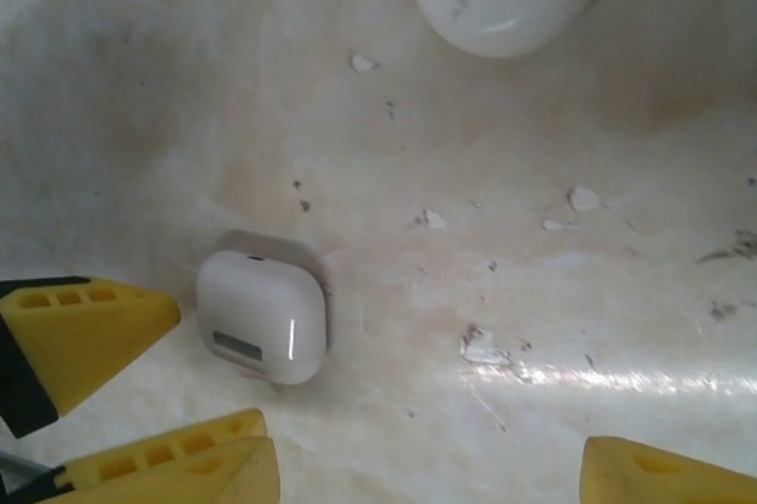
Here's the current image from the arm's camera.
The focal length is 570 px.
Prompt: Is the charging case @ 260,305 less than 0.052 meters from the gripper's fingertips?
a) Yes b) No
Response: b) No

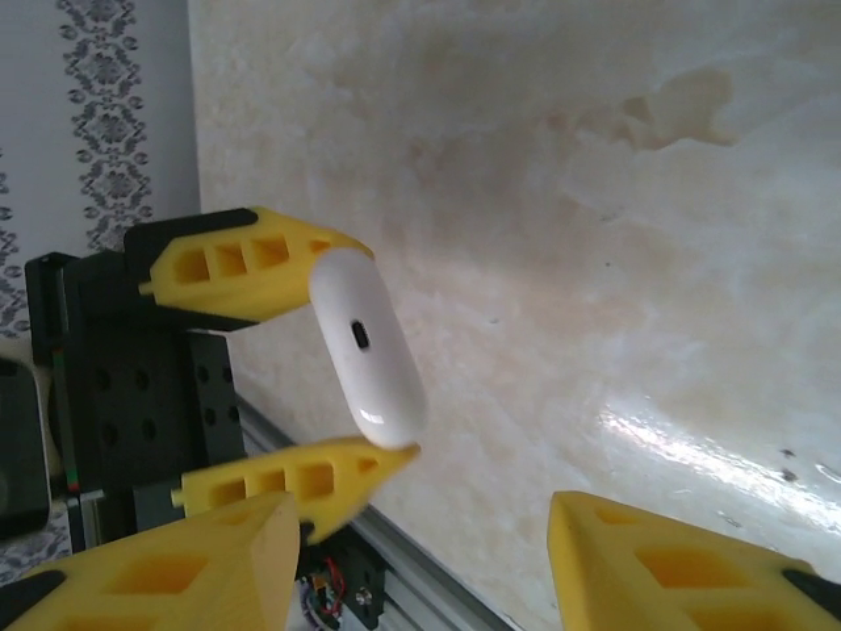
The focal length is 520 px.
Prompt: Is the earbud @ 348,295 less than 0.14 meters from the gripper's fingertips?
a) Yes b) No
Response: a) Yes

